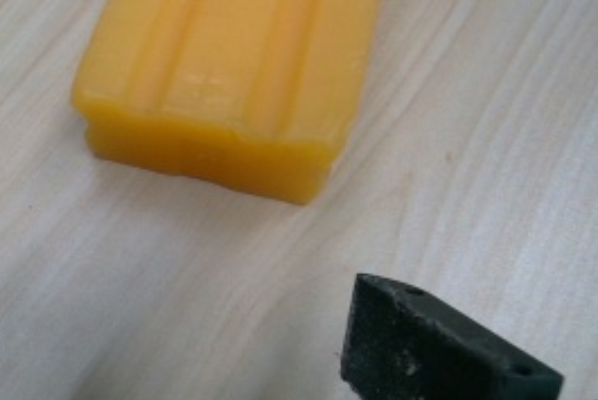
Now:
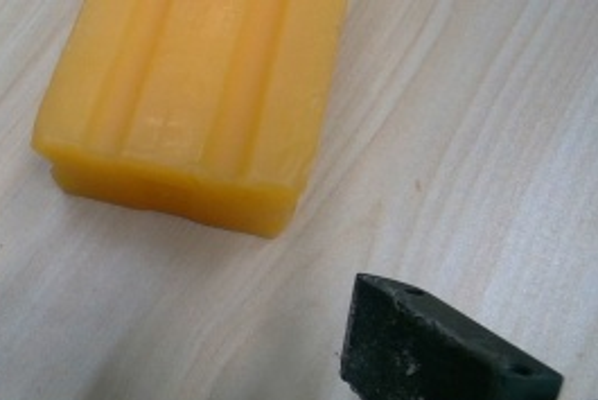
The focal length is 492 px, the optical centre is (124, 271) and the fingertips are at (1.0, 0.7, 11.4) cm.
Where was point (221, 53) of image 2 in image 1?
[261, 15]
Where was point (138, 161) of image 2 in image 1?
[178, 116]
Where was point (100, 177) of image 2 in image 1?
[136, 136]
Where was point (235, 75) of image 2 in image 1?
[276, 36]
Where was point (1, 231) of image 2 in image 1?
[30, 194]
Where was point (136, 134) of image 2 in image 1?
[176, 91]
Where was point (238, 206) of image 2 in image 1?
[274, 167]
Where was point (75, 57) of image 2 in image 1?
[115, 17]
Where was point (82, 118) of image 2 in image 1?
[121, 75]
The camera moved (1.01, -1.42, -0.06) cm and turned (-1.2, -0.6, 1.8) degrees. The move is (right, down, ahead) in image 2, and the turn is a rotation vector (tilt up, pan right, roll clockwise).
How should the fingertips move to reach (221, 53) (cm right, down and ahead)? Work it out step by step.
Same point in image 1: (261, 15)
Lens distortion: small
With the camera's turn undone = (261, 15) rotated by (1.2, 0.6, -1.8) degrees = (260, -3)
Disparity in y = -3 - 53 = -56 px
Pixels from centre = -3 - 271 = -274 px
Depth = (focal length * move down - pixels from centre * move ahead) / disparity = (492 * (-1.42) - (-274) * (-0.06)) / (-56) = (-698.64 - 16.44) / (-56) = -715.08 / (-56) = 12.8 cm
Right of the camera = (x - centre x) * depth / focal length = (221 - 124) * 12.8 / 492 = 2.5 cm
Down from the camera = (y - centre y) * depth / focal length = (53 - 271) * 12.8 / 492 = -5.7 cm
From the fingertips = (right, down, depth) - fingertips = (2.5, -5.7, 12.8) - (1.0, 0.7, 11.4) = (1.5, -6.4, 1.4) cm
If I closed now, would that point be between the fingertips? no
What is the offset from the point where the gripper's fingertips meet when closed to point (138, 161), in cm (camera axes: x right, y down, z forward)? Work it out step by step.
Same point in image 1: (178, 116)
Lens distortion: small
With the camera's turn undone = (178, 116) rotated by (1.2, 0.6, -1.8) degrees = (179, 103)
Disparity in y = 103 - 161 = -58 px
Pixels from centre = 103 - 271 = -168 px
Depth = (focal length * move down - pixels from centre * move ahead) / disparity = (492 * (-1.42) - (-168) * (-0.06)) / (-58) = (-698.64 - 10.08) / (-58) = -708.72 / (-58) = 12.2 cm
Right of the camera = (x - centre x) * depth / focal length = (138 - 124) * 12.2 / 492 = 0.3 cm
Down from the camera = (y - centre y) * depth / focal length = (161 - 271) * 12.2 / 492 = -2.7 cm
From the fingertips = (right, down, depth) - fingertips = (0.3, -2.7, 12.2) - (1.0, 0.7, 11.4) = (-0.7, -3.4, 0.8) cm
If I closed now, would that point be between the fingertips? no
